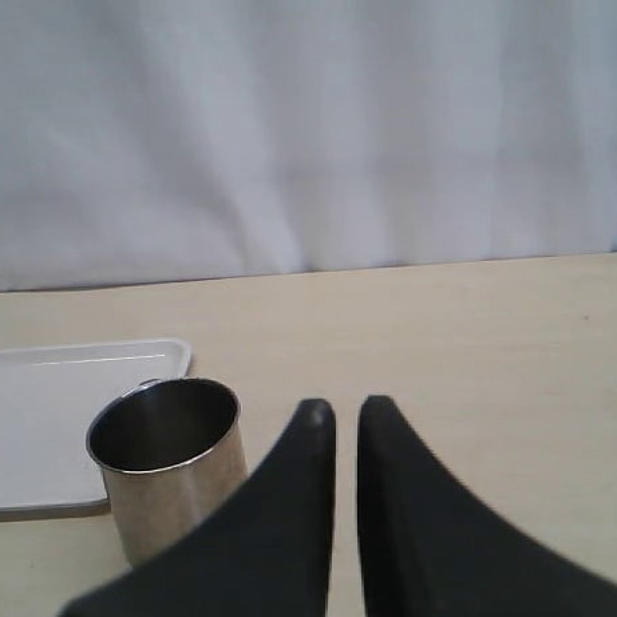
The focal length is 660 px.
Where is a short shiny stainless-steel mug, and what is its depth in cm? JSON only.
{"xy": [166, 442], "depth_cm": 40.9}
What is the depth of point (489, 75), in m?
0.623
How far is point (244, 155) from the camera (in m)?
0.668
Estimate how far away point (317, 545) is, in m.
0.069
